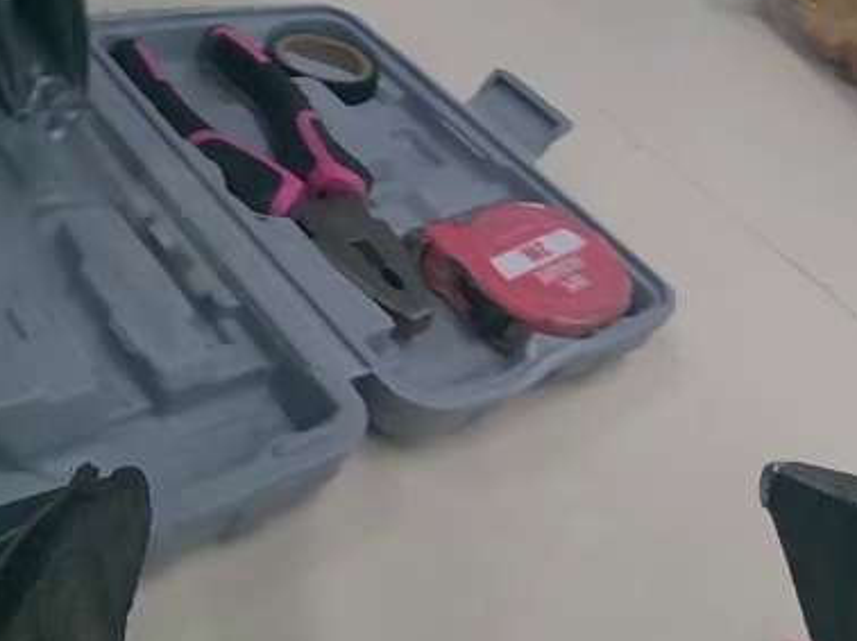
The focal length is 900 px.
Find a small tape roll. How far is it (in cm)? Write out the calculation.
Location: (332, 60)
Endpoints: (282, 36), (374, 86)
Apparent size = √((374 − 282)² + (86 − 36)²) = 105 px
Real size ≈ 4.3 cm
Distance from the camera = focal length × real size / apparent size = 900 × 4.3 / 105 = 36.9 cm
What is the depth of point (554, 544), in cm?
24.7
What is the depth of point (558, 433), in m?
0.279
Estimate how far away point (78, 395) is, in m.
0.208
